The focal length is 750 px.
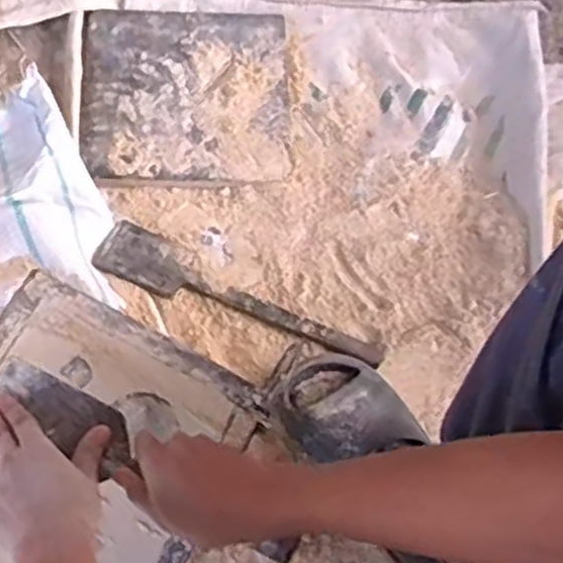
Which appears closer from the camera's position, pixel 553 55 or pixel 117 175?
pixel 117 175

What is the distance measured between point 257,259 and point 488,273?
25.7 centimetres

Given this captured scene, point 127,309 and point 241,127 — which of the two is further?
point 241,127

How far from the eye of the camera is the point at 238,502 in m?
0.464

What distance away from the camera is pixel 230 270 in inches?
32.86

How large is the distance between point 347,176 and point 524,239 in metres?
0.209

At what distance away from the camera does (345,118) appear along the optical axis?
92.8 centimetres

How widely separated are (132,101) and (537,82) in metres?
0.496

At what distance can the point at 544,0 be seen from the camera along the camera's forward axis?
41.05 inches

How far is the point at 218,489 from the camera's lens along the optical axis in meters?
0.476

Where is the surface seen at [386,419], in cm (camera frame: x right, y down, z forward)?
(9.9, 13.4, 73.3)

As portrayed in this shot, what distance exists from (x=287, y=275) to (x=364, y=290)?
87 millimetres

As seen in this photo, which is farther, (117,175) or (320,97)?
(320,97)

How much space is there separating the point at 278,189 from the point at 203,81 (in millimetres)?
167

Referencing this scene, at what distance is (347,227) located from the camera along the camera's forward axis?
0.872m

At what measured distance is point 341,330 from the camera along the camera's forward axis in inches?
32.54

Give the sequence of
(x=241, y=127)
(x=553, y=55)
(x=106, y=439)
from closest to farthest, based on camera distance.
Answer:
1. (x=106, y=439)
2. (x=241, y=127)
3. (x=553, y=55)

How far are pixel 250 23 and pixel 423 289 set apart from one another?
0.400 m

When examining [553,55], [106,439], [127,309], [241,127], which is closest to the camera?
[106,439]

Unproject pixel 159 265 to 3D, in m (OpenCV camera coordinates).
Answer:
(-0.135, -0.017, 0.807)

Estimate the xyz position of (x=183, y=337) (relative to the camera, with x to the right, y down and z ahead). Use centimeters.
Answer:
(-10.7, 6.0, 79.4)

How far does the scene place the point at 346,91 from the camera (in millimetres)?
942

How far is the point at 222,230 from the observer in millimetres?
851
